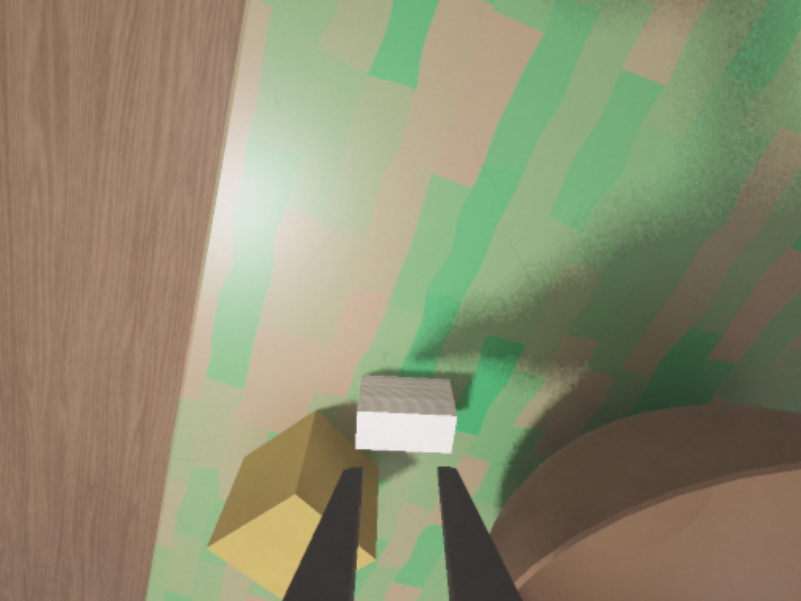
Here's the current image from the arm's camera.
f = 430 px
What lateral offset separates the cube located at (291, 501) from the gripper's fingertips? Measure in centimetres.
left by 4.0

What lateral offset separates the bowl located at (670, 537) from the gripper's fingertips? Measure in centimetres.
right by 15.0

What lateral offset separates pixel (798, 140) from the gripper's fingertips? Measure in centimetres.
right by 14.3

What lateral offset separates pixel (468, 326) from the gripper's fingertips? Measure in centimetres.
right by 3.0

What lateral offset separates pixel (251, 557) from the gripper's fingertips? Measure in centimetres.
left by 6.0

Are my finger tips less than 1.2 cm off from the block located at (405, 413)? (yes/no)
No

